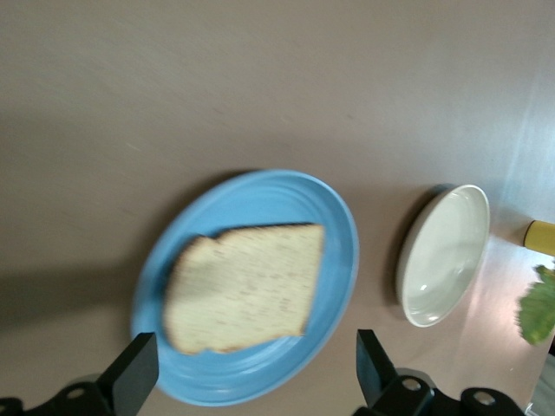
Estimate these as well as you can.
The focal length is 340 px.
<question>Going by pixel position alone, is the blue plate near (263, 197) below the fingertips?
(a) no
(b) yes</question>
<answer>a</answer>
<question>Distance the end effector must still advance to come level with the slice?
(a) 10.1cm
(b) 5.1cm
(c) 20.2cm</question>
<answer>a</answer>
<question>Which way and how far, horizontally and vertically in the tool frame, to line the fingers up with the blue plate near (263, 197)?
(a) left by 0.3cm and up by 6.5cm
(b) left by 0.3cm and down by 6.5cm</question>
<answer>a</answer>
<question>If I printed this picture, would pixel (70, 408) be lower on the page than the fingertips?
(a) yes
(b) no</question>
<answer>a</answer>
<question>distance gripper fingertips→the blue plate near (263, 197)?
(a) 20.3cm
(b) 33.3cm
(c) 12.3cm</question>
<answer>c</answer>
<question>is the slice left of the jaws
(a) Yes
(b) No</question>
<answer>a</answer>
